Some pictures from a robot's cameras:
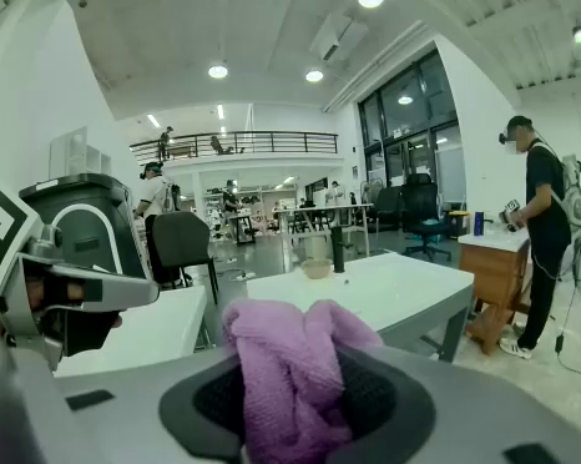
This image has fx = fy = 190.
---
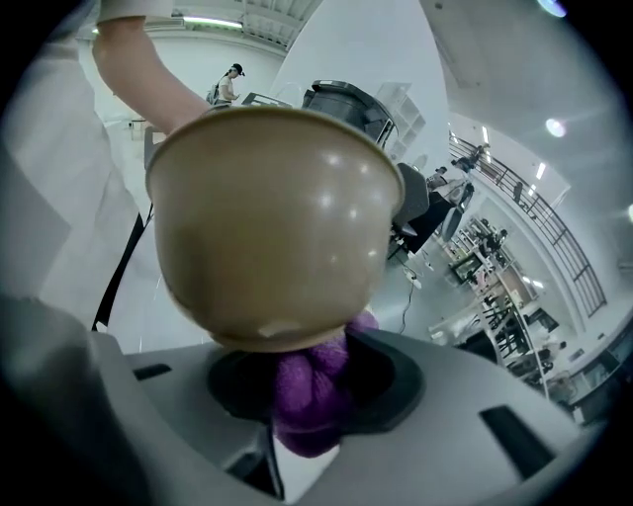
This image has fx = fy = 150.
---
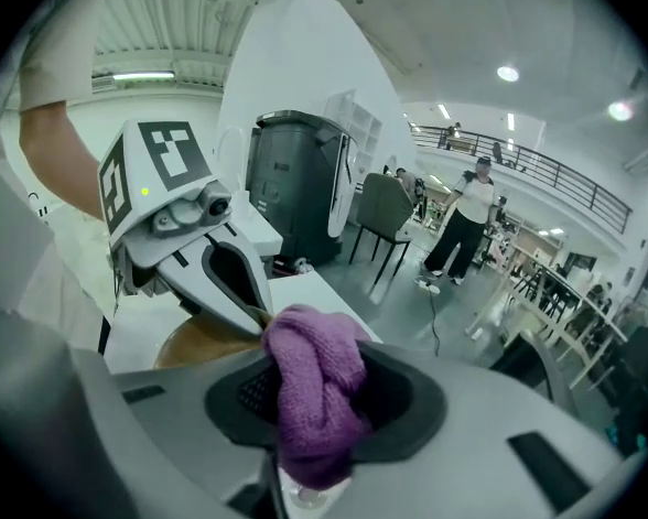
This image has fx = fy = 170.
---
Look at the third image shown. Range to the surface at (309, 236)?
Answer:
1.10 m.
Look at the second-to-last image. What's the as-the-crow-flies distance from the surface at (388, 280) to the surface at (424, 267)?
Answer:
1.10 m.
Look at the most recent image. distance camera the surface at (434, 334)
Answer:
0.89 m.
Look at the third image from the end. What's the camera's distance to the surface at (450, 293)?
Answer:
0.40 m.
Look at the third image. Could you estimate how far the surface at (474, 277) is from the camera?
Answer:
1.99 m.
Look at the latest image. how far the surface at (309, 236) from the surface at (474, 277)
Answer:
2.60 m.
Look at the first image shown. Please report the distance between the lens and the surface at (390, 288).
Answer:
0.48 m.
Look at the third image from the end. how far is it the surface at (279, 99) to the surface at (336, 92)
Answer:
1.85 m.
